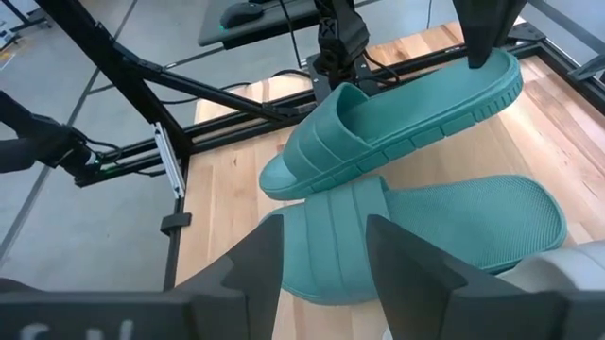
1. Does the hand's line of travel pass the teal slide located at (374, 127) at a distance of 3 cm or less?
Nope.
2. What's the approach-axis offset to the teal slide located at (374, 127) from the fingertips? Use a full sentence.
The forward offset of the teal slide located at (374, 127) from the gripper's fingertips along the gripper's axis is 21.8 cm.
